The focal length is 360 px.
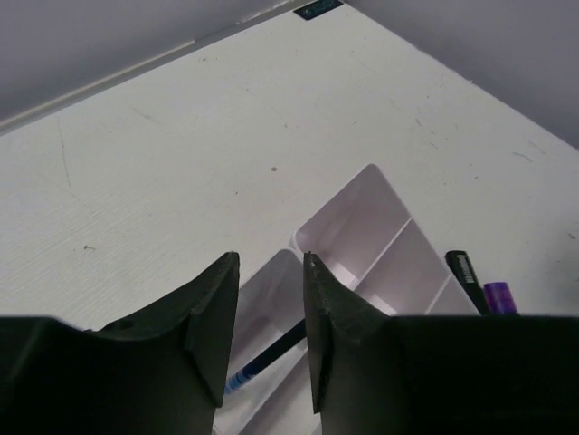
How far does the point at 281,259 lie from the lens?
0.209 m

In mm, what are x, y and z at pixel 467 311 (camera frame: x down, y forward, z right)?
(71, 278, 145)

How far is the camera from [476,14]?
1.849ft

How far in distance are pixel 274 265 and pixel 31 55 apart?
0.376 metres

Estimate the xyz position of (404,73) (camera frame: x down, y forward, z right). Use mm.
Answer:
(-230, 552, 191)

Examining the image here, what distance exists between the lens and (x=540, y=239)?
424mm

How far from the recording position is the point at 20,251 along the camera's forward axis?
30.9 centimetres

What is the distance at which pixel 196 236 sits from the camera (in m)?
0.346

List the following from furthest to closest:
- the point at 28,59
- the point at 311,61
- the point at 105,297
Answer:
the point at 311,61 → the point at 28,59 → the point at 105,297

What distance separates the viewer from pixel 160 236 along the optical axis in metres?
0.339

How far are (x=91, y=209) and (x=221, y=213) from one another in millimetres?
124

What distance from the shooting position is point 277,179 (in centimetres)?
39.9

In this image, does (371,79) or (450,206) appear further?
(371,79)

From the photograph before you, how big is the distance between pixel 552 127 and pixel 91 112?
0.689 meters

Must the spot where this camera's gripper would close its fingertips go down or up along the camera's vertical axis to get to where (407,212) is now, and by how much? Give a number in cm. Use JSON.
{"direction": "up", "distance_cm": 2.3}

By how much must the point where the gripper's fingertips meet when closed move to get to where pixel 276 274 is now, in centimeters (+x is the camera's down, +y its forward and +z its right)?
(1.5, 6.7, 0.2)

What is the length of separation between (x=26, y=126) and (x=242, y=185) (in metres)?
0.239

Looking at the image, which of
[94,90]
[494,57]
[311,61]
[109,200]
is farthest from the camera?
[494,57]

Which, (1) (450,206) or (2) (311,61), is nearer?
(1) (450,206)

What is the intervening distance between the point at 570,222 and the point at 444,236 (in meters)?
0.190

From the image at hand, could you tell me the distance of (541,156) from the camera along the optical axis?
50.7 centimetres

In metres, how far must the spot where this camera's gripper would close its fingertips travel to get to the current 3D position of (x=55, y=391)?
0.108

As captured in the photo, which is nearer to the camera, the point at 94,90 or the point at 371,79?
the point at 94,90

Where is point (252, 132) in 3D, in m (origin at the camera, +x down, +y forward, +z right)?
(-0.106, 0.429, -0.036)

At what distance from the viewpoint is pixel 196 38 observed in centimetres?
52.0

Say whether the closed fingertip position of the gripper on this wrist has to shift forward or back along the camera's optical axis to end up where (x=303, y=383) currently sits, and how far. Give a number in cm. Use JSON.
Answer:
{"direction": "forward", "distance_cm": 14.3}

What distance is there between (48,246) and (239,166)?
201 millimetres
